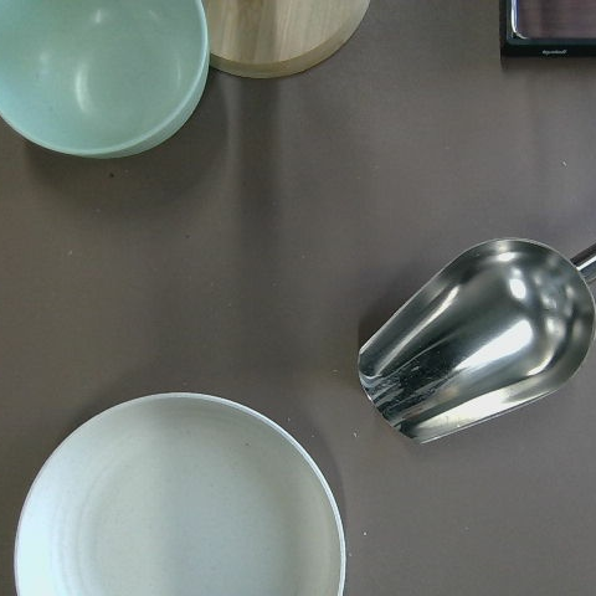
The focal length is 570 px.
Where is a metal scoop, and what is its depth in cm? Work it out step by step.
Pixel: (497, 329)
Endpoints: (503, 240), (591, 342)
Size in the image = sqrt((591 - 503)^2 + (342 - 240)^2) = 135 px
Physical size: about 7.9 cm
Depth = focal length * physical size / size in the image = 570 * 7.9 / 135 = 33.4 cm
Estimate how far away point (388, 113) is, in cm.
38.5
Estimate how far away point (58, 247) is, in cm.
38.2
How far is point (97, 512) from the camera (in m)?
0.369
